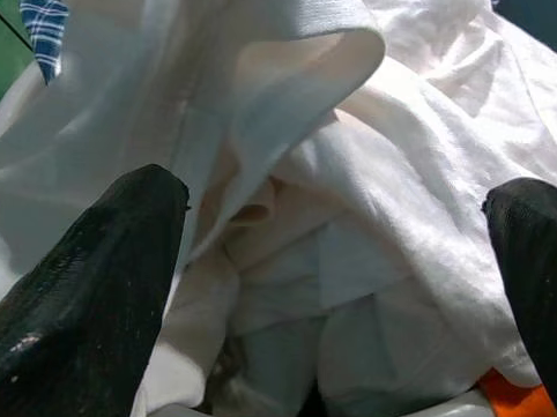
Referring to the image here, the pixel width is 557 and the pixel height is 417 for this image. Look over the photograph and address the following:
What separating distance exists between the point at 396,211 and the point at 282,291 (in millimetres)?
63

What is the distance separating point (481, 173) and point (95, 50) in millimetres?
132

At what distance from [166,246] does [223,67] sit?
0.068m

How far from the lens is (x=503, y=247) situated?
0.096 metres

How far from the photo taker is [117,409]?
0.075m

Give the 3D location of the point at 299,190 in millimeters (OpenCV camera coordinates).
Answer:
(8, -7, 168)

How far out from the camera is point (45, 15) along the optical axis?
26.8 centimetres

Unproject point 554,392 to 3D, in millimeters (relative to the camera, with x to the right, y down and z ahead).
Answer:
(48, 32, 80)

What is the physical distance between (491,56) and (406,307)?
0.102 m

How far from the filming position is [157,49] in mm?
124

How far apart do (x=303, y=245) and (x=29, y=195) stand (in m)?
0.100

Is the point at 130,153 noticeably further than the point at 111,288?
Yes

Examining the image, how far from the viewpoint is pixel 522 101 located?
6.70 inches

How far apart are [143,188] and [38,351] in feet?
0.121

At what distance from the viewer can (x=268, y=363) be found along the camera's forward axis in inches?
8.26

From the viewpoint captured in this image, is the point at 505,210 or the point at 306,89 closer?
the point at 505,210

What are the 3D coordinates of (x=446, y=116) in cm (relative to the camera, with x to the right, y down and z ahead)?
(6.0, -3.3, 16.0)

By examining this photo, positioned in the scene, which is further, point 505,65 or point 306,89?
point 505,65

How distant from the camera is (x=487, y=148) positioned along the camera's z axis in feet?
0.523

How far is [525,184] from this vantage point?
9.3 cm

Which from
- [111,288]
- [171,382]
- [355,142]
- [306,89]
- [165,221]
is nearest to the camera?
[111,288]

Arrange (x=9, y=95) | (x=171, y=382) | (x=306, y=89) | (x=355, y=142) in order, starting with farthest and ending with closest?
1. (x=9, y=95)
2. (x=171, y=382)
3. (x=355, y=142)
4. (x=306, y=89)

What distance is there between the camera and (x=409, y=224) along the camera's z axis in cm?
15.1
